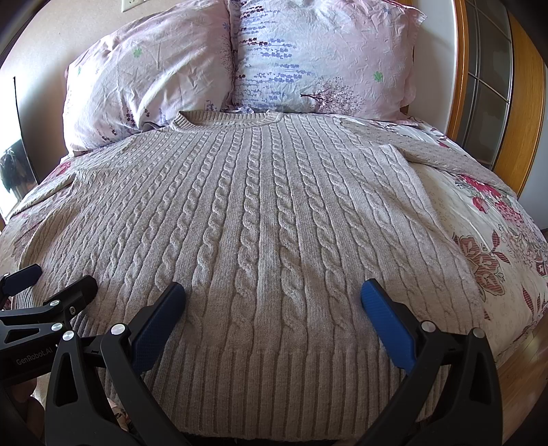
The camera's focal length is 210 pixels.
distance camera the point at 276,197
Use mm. Somewhere near 177 mm.
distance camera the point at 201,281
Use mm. Somewhere near 115 mm.
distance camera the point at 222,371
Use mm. Somewhere near 79 mm.
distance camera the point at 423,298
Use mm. Somewhere near 99 mm.
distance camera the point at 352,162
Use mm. Somewhere near 222 mm.
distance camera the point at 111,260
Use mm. Somewhere near 123 mm.
